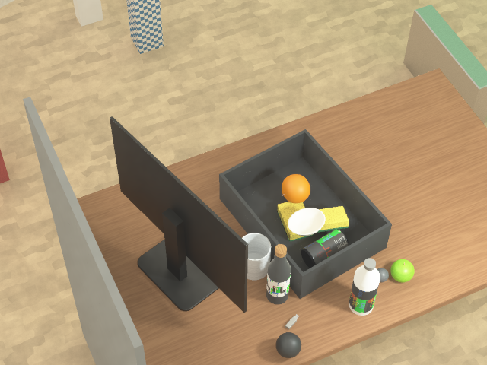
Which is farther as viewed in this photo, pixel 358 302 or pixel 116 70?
pixel 116 70

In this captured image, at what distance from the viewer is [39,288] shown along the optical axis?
141.52 inches

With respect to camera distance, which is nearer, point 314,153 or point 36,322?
point 314,153

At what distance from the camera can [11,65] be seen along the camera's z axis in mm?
4250

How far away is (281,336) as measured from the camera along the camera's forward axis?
2.53 m

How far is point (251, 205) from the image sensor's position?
2844 millimetres

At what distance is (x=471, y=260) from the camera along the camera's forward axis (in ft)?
9.01

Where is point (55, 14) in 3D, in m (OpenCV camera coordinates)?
(-0.851, -0.761, 4.442)

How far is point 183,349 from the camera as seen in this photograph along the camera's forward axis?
2.57m

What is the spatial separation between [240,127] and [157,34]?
0.58 m

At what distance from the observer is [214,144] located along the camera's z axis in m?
4.00

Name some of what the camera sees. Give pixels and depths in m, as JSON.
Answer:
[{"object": "bottle", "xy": [278, 277], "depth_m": 2.542}, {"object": "monitor", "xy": [180, 230], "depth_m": 2.497}]

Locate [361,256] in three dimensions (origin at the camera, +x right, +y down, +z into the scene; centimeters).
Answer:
(32.3, 20.4, 270.4)

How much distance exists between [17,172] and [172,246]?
152.8cm

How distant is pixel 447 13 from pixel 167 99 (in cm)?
135.8

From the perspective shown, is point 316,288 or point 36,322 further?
point 36,322

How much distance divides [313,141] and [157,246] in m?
0.54

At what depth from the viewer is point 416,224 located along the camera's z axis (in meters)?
2.81
